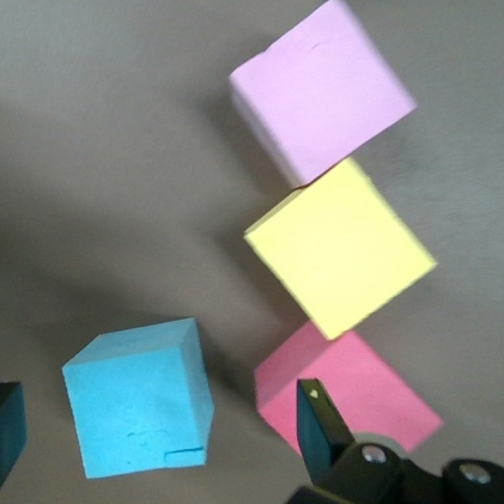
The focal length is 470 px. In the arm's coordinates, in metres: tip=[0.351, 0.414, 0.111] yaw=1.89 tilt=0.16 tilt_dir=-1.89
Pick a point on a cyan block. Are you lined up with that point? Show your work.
Cyan block: at (137, 383)
Going straight down, the gripper lands at: (188, 332)
Gap right in the image ≈ -0.022 m
Gap up in the image ≈ -0.019 m
Image right, in the arm's axes = (cos(yaw), sin(yaw)) = (cos(1.89), sin(1.89)) = (-0.314, 0.949)
Image up, in the arm's axes = (-sin(yaw), cos(yaw)) = (-0.949, -0.314)
Move = gap right × image right + gap up × image up = -0.022 × (-0.314, 0.949) + (-0.019) × (-0.949, -0.314) = (0.025, -0.015) m
New position = tip + move = (0.351, 0.414) + (0.025, -0.015) = (0.376, 0.399) m
Length of the move = √(0.025² + (-0.015)²) = 0.029 m
Lined up (within 0.02 m)? 0.029 ≥ 0.02, so no
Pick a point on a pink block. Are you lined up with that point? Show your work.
Pink block: at (321, 91)
Going straight down, the gripper lands at: (188, 332)
Gap right in the image ≈ 0.065 m
Gap up in the image ≈ 0.116 m
Image right, in the arm's axes = (cos(yaw), sin(yaw)) = (cos(1.89), sin(1.89)) = (-0.314, 0.949)
Image up, in the arm's axes = (-sin(yaw), cos(yaw)) = (-0.949, -0.314)
Move = gap right × image right + gap up × image up = 0.065 × (-0.314, 0.949) + 0.116 × (-0.949, -0.314) = (-0.130, 0.025) m
New position = tip + move = (0.351, 0.414) + (-0.130, 0.025) = (0.221, 0.439) m
Length of the move = √((-0.130)² + 0.025²) = 0.132 m
Lined up (within 0.02 m)? 0.132 ≥ 0.02, so no
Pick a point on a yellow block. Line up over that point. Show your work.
Yellow block: at (334, 241)
Going straight down, the gripper lands at: (188, 332)
Gap right in the image ≈ 0.070 m
Gap up in the image ≈ 0.047 m
Image right, in the arm's axes = (cos(yaw), sin(yaw)) = (cos(1.89), sin(1.89)) = (-0.314, 0.949)
Image up, in the arm's axes = (-sin(yaw), cos(yaw)) = (-0.949, -0.314)
Move = gap right × image right + gap up × image up = 0.070 × (-0.314, 0.949) + 0.047 × (-0.949, -0.314) = (-0.067, 0.052) m
New position = tip + move = (0.351, 0.414) + (-0.067, 0.052) = (0.284, 0.466) m
Length of the move = √((-0.067)² + 0.052²) = 0.085 m
Already lined up (within 0.02 m)? 0.085 ≥ 0.02, so no
